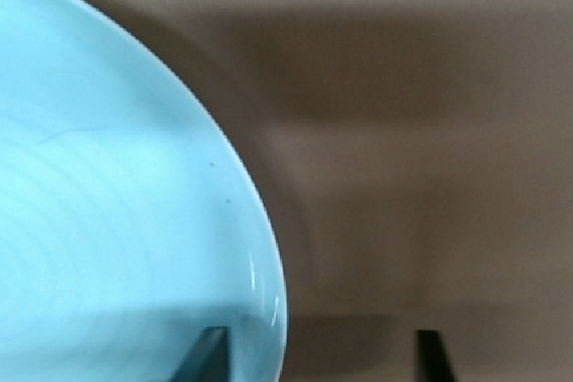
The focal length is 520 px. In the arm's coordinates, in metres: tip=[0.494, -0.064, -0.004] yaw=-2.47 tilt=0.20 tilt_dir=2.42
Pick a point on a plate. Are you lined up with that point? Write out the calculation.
Plate: at (64, 249)
Going straight down, the gripper lands at: (326, 355)
Offset right in the image ≈ -0.074 m
Offset up in the image ≈ 0.041 m
Image right, in the arm's axes = (cos(yaw), sin(yaw)) = (cos(-2.47), sin(-2.47)) = (-0.783, -0.622)
Image up, in the arm's axes = (-sin(yaw), cos(yaw)) = (0.622, -0.783)
Move = offset right × image right + offset up × image up = -0.074 × (-0.783, -0.622) + 0.041 × (0.622, -0.783) = (0.083, 0.014) m
Target = tip + move = (0.494, -0.064) + (0.083, 0.014) = (0.577, -0.050) m
Length of the move = √(0.083² + 0.014²) = 0.084 m
Lined up (within 0.02 m)? 0.084 ≥ 0.02, so no
